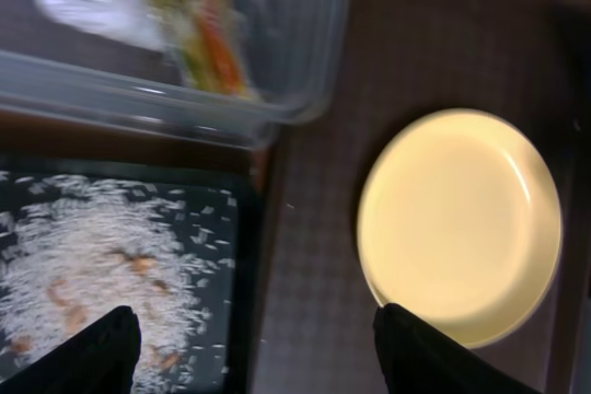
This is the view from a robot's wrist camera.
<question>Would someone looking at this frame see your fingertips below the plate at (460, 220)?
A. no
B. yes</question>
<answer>B</answer>
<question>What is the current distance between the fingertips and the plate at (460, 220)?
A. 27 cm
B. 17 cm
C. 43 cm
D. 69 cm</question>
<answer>A</answer>
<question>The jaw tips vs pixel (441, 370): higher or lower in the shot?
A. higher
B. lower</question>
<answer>A</answer>
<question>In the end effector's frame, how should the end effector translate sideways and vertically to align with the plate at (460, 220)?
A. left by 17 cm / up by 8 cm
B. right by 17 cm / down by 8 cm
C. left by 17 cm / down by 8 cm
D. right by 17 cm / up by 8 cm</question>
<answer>B</answer>
